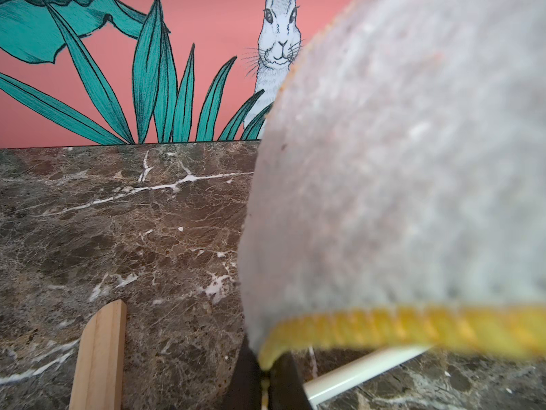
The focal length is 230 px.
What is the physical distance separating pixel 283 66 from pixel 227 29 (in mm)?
96

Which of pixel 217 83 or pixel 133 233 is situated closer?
pixel 133 233

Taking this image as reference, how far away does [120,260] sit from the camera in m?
0.24

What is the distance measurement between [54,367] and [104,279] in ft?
0.23

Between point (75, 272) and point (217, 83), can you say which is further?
point (217, 83)

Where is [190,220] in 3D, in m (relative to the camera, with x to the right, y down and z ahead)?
(-0.104, 0.017, 0.285)

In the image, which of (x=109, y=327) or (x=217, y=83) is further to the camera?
(x=217, y=83)

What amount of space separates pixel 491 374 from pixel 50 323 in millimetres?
387

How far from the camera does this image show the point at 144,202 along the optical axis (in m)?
0.30

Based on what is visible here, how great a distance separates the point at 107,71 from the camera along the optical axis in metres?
0.33

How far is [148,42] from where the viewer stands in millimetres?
311

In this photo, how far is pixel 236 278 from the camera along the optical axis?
0.791 ft

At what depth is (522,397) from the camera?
0.20 metres

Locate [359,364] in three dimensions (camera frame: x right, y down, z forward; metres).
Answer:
(0.065, 0.112, 0.180)

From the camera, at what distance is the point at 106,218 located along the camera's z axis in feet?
0.91

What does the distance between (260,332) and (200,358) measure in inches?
6.11

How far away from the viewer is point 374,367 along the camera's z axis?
0.591ft
